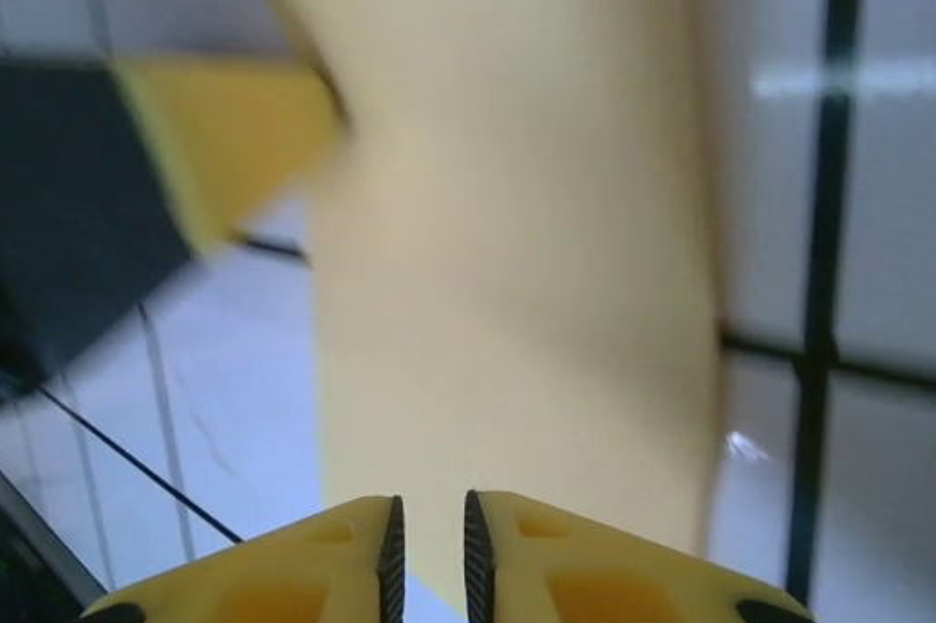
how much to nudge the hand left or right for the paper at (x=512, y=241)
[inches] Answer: Roughly 0.5 inches to the right.
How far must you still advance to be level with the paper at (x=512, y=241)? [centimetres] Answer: 4.0 centimetres in the pointing direction.
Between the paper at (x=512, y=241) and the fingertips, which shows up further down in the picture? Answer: In the picture, the fingertips appear further down.
